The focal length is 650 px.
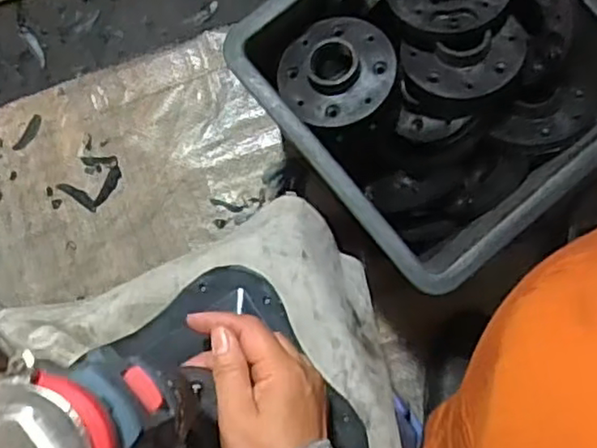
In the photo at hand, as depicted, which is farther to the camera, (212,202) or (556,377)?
(212,202)

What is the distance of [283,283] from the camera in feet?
1.561

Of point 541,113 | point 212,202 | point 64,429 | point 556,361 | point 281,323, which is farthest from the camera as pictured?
point 212,202

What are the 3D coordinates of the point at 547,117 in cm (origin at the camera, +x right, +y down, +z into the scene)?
(21.1, -9.0, 54.7)

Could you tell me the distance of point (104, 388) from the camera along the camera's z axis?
8.62 inches

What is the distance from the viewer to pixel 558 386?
35.5cm

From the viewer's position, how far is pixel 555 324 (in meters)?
0.357

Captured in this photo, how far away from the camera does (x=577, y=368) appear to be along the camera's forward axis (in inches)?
13.68

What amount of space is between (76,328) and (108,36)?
417 millimetres

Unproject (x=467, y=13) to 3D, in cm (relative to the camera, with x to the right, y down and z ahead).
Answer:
(13.0, -16.2, 49.8)

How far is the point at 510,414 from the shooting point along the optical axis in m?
0.374

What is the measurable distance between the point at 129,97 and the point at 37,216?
6.94 inches

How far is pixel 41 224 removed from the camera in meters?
0.758

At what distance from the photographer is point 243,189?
0.735m

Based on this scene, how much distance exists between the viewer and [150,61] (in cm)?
75.7

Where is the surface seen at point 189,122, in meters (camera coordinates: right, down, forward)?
(-0.124, -0.116, 0.742)

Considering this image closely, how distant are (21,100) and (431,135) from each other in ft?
1.624

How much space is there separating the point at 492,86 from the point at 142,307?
1.041ft

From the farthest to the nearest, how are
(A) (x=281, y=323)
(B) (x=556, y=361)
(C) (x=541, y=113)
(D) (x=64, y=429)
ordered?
(C) (x=541, y=113) → (A) (x=281, y=323) → (B) (x=556, y=361) → (D) (x=64, y=429)

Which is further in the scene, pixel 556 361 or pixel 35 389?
pixel 556 361

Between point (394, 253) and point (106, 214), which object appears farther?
point (106, 214)

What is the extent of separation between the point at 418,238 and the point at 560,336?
0.791 feet

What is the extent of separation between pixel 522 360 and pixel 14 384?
0.904 ft
